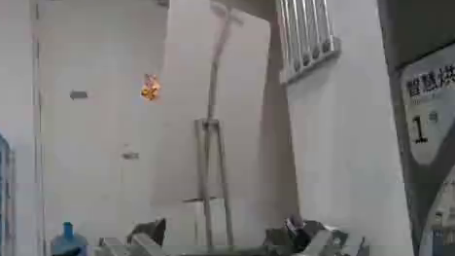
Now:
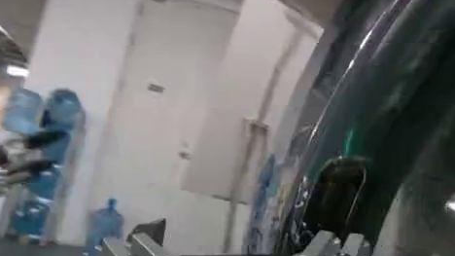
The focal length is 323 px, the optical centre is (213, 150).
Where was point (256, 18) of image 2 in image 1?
[185, 21]
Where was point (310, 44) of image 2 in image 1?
[241, 31]
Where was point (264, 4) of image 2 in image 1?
[190, 4]
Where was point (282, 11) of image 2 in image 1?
[208, 7]
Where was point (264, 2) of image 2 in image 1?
[189, 2]
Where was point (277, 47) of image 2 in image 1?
[211, 44]
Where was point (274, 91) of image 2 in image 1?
[218, 87]
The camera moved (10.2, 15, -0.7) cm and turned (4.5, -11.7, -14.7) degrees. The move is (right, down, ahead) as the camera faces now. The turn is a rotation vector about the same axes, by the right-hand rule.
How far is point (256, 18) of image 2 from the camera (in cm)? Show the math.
In image 1: (185, 21)
Lens distortion: small
Without the rotation = (185, 21) rotated by (-4.5, 11.7, 14.7) degrees = (280, 53)
Parallax in y = 53 - 18 = 35 px
Pixels from centre = 53 - 150 = -97 px
Depth = (focal length * move down - pixels from centre * move ahead) / parallax = (323 * 15 - (-97) * (-0.7)) / 35 = (4845 - 67.9) / 35 = 4777.1 / 35 = 136.5 cm
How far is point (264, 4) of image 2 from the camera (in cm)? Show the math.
In image 1: (190, 4)
Lens distortion: small
Without the rotation = (190, 4) rotated by (-4.5, 11.7, 14.7) degrees = (290, 38)
Parallax in y = 38 - 4 = 34 px
Pixels from centre = 38 - 150 = -112 px
Depth = (focal length * move down - pixels from centre * move ahead) / parallax = (323 * 15 - (-112) * (-0.7)) / 34 = (4845 - 78.4) / 34 = 4766.6 / 34 = 140.2 cm
